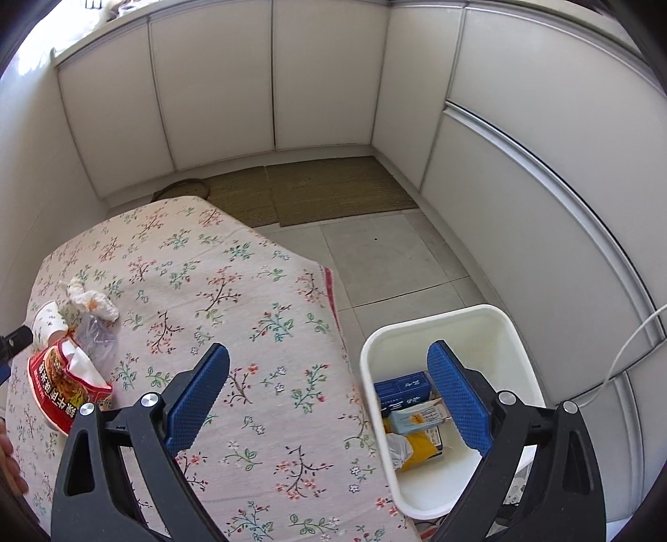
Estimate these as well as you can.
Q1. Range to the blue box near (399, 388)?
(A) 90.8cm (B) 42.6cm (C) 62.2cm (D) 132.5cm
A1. (B)

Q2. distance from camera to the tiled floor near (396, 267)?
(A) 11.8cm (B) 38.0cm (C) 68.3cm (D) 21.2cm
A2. (C)

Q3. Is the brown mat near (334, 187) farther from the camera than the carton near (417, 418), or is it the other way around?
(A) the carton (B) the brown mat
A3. (B)

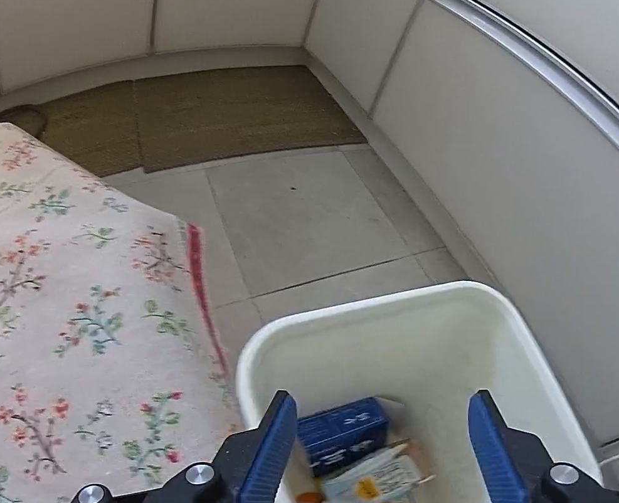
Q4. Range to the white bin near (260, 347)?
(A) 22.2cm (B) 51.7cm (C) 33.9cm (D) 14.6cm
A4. (A)

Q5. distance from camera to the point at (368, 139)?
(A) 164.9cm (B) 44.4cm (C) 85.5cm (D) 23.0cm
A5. (C)

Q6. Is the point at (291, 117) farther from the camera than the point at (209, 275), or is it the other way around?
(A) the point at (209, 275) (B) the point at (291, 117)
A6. (B)

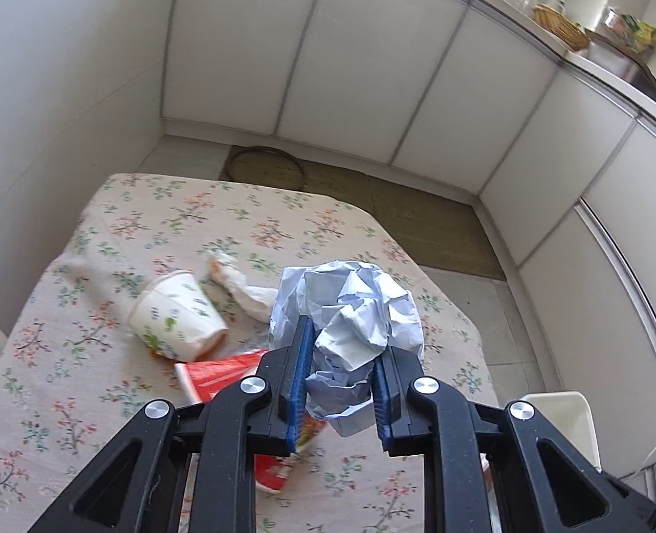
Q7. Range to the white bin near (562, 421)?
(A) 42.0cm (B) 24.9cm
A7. (A)

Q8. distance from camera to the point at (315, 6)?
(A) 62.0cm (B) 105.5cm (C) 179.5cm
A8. (A)

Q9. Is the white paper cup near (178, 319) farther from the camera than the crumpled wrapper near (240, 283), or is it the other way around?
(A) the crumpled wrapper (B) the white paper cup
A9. (A)

